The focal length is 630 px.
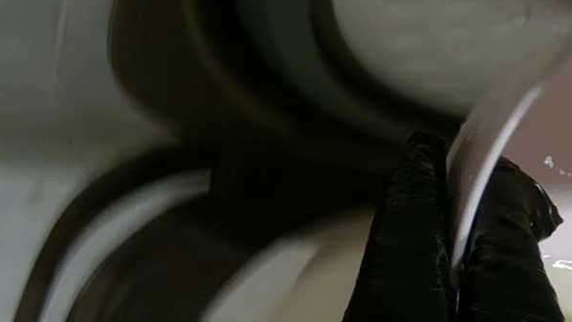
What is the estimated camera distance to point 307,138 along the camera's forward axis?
19.1 centimetres

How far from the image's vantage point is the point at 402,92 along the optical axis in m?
0.176

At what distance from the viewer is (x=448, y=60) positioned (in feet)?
0.525

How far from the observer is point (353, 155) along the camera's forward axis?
201 millimetres
